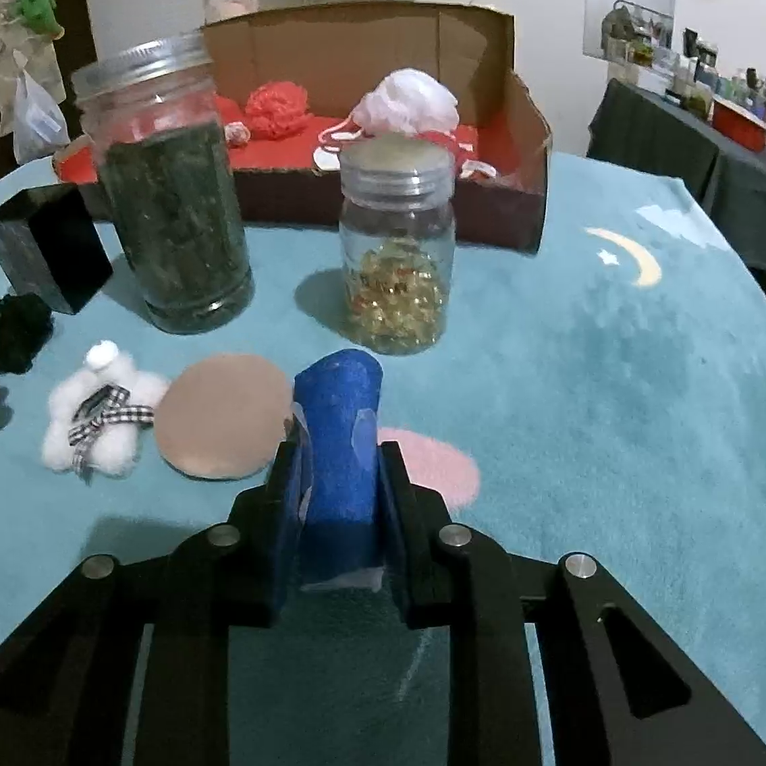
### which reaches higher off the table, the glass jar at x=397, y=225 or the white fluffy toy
The glass jar

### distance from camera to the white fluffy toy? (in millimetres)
140 mm

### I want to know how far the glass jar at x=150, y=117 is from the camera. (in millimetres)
119 mm

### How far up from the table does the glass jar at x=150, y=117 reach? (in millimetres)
121 mm

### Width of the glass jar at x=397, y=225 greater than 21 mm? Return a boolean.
True

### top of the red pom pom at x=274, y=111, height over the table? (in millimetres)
54 mm

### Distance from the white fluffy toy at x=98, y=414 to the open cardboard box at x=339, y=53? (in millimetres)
423 mm

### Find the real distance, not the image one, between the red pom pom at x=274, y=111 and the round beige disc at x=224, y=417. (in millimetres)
327 mm

